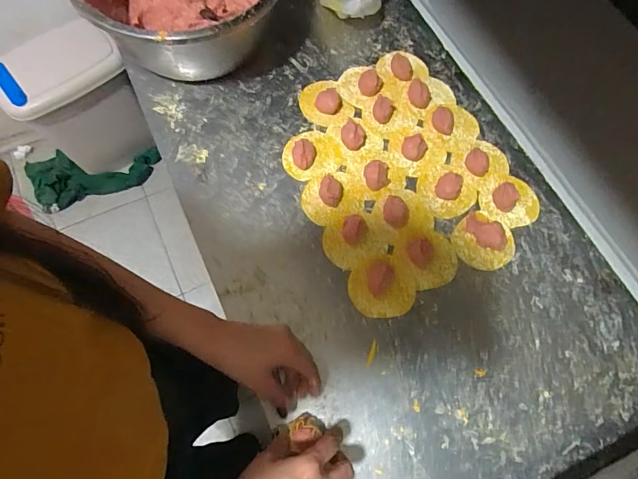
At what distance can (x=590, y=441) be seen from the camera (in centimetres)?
44.8

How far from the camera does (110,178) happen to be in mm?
1406

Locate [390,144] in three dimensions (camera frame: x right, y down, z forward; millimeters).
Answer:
(104, -139, 577)

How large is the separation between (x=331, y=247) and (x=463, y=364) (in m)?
0.21

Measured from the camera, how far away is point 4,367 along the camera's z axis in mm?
172

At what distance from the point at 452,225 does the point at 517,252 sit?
91mm

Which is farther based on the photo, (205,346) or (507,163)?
(507,163)

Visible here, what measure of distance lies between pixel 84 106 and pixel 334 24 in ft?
2.89

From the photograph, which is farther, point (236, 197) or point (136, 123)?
point (136, 123)

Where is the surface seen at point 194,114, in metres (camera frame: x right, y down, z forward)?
(-0.186, -0.186, 0.589)

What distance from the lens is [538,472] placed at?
43.6 cm

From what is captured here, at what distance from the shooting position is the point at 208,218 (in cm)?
52.3

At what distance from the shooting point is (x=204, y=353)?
383 mm

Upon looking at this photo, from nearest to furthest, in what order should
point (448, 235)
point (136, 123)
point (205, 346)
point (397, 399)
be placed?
point (205, 346)
point (397, 399)
point (448, 235)
point (136, 123)

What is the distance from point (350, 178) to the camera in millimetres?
558

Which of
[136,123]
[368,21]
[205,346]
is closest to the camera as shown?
[205,346]

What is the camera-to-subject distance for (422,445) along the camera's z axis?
44.1cm

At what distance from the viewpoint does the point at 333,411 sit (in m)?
0.45

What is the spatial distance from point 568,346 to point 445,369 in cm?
15.7

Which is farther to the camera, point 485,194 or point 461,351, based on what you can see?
point 485,194

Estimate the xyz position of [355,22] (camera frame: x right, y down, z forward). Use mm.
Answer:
(59, -352, 641)

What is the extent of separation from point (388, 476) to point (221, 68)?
1.926 feet

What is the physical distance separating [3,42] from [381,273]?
129.3 centimetres
